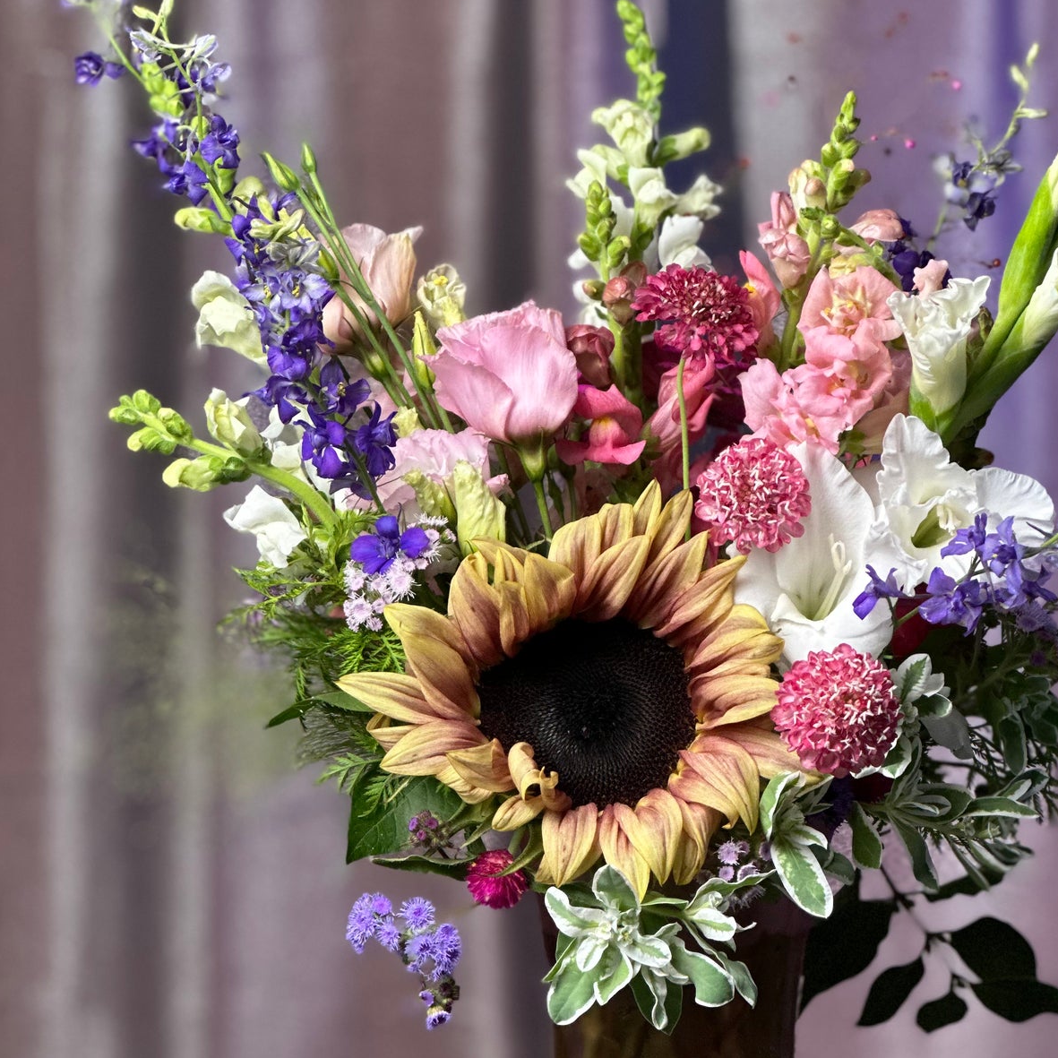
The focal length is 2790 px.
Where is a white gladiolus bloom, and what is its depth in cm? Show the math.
Position in the image: (820, 568)
Opposite edges: (806, 656), (832, 454)
Size in pixels = sqrt((832 - 806)^2 + (656 - 454)^2) = 204 px
Actual size ≈ 6.8 cm
Depth = focal length * actual size / size in pixels = 2790 * 6.8 / 204 = 93.0 cm
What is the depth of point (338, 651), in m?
0.962
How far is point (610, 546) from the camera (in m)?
0.933
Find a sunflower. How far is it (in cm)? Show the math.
Position in the image: (592, 692)
Opposite edges: (344, 678), (793, 754)
Size in pixels = sqrt((793 - 344)^2 + (754 - 678)^2) = 455 px
Actual size ≈ 15.2 cm
Depth = focal length * actual size / size in pixels = 2790 * 15.2 / 455 = 93.2 cm
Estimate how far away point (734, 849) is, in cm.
91.8
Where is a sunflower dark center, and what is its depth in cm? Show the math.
Position in the image: (594, 708)
Opposite edges: (482, 676), (692, 735)
Size in pixels = sqrt((692 - 482)^2 + (735 - 676)^2) = 218 px
Actual size ≈ 7.4 cm
Depth = focal length * actual size / size in pixels = 2790 * 7.4 / 218 = 94.7 cm
